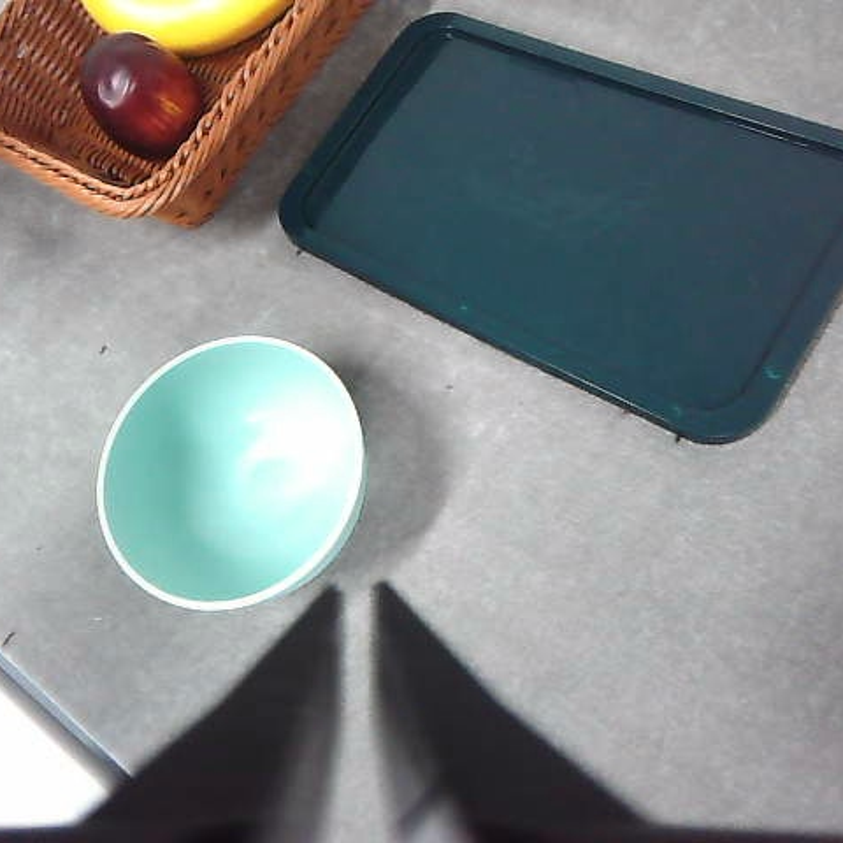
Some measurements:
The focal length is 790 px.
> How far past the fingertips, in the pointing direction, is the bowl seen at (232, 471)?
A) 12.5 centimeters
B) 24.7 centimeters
B
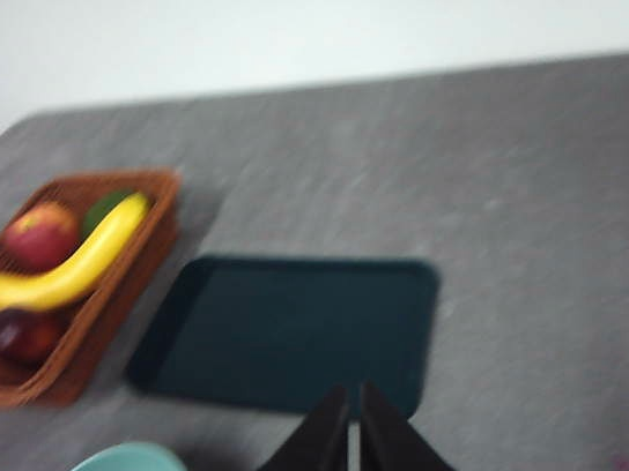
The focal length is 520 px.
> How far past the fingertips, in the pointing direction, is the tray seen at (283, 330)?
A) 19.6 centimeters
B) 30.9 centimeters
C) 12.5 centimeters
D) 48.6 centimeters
B
